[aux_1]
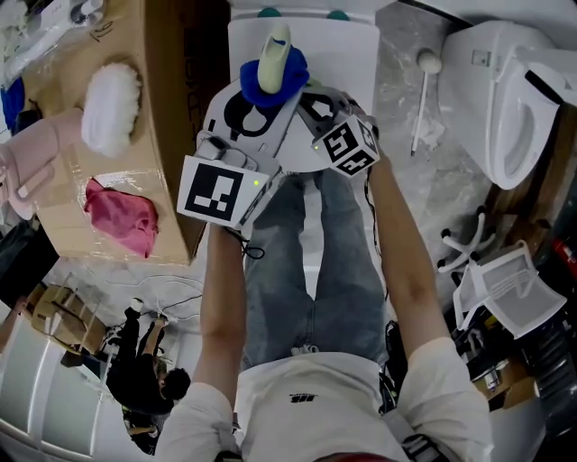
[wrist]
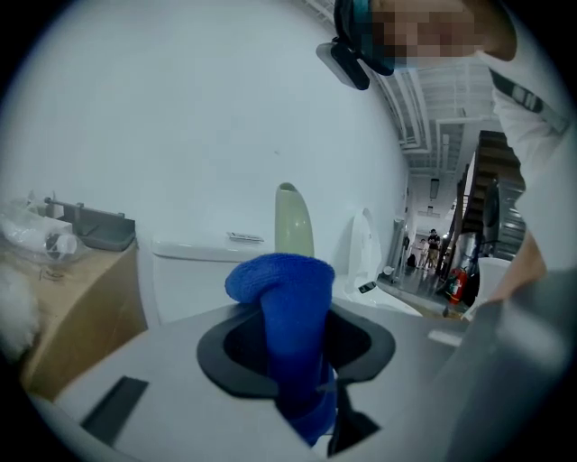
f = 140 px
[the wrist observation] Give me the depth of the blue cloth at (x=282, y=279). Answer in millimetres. 69
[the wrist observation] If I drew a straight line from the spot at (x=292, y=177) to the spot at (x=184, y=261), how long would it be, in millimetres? 483
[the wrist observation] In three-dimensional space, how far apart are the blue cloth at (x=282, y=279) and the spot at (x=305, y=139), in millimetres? 664
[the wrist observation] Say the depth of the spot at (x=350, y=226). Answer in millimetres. 885
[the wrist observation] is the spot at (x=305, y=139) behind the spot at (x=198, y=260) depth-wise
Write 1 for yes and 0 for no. 1
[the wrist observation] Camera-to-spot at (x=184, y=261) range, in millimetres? 194
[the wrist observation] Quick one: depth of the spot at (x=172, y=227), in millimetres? 325
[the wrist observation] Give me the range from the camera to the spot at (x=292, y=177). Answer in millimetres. 546
